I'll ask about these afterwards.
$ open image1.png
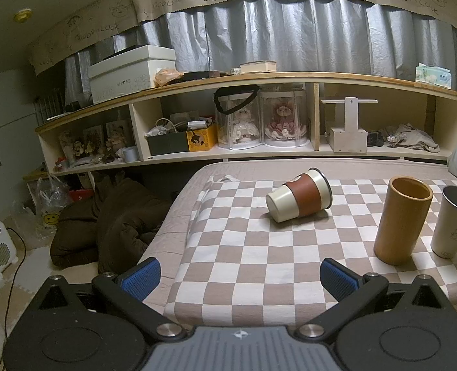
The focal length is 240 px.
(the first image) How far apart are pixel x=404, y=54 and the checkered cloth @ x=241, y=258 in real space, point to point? 1238 mm
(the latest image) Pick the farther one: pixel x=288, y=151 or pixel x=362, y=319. pixel x=288, y=151
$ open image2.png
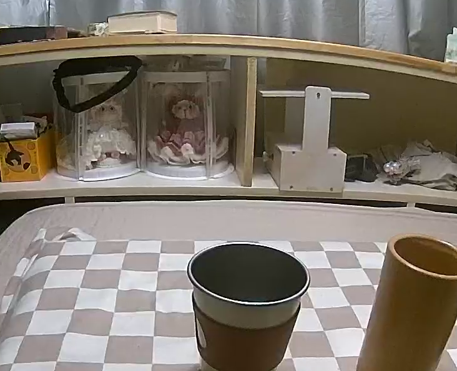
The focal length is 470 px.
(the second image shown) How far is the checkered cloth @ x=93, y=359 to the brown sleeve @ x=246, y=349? 144 mm
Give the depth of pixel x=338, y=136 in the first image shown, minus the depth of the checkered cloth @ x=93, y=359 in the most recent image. 427 mm
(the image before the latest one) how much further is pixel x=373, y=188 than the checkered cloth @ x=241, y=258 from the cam 124 mm
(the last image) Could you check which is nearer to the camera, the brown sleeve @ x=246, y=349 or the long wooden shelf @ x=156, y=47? the brown sleeve
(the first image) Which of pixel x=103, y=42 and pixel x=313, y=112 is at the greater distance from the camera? pixel x=103, y=42
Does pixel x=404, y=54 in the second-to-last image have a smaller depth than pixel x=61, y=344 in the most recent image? no
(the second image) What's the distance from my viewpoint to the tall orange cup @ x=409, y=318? 317 mm
